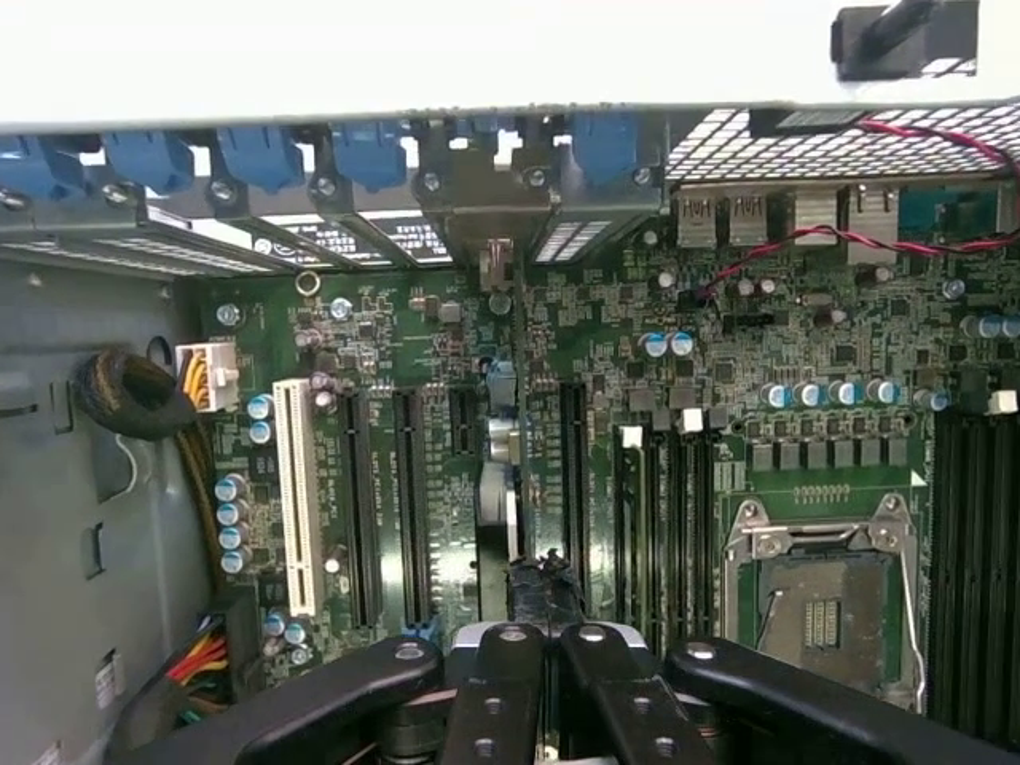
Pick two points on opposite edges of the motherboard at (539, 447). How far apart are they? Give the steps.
True size ≈ 28.3 cm
Edges: (214, 433), (957, 466)
Size in pixels = √((957 - 214)² + (466 - 433)²) = 744 px
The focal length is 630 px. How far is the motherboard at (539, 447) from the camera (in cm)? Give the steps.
Distance from the camera = focal length × true size / size in pixels = 630 × 28.3 / 744 = 24.0 cm
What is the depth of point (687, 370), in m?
0.235
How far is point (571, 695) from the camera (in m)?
0.098
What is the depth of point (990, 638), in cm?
24.5
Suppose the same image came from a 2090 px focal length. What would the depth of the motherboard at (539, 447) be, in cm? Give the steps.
Distance from the camera = focal length × true size / size in pixels = 2090 × 28.3 / 744 = 79.5 cm
